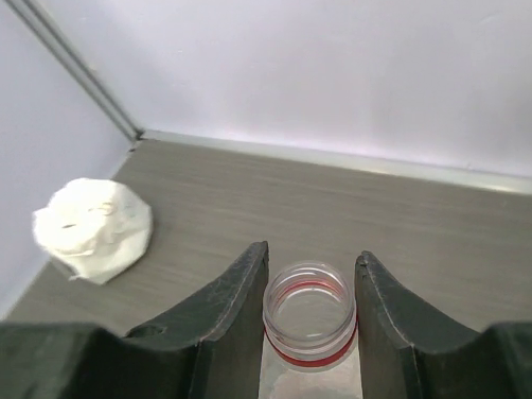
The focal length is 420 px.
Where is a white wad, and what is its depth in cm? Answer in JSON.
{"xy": [95, 225], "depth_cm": 56.2}
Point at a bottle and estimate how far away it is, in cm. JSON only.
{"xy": [307, 309], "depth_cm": 13.7}
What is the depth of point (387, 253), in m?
0.521
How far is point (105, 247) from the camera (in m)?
0.577
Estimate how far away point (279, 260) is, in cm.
55.8
